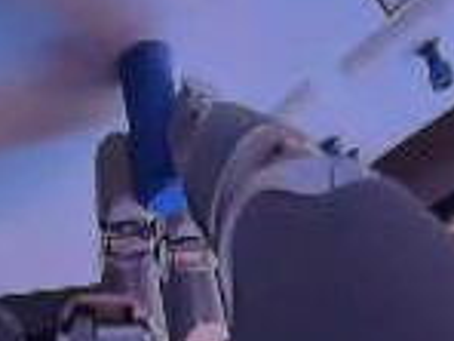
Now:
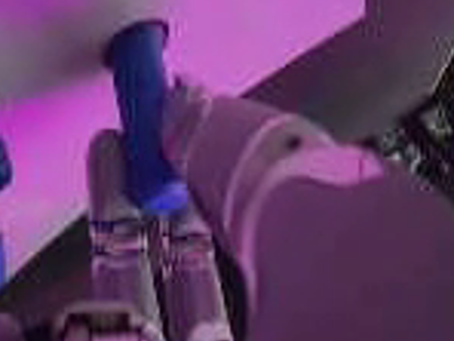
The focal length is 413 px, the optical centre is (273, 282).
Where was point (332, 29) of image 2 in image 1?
out of view
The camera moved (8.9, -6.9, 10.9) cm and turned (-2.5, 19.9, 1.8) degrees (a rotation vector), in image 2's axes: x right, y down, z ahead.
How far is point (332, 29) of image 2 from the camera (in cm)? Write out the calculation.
Same point in image 1: out of view, so can't triangulate
Estimated depth ≈ 19.7 cm
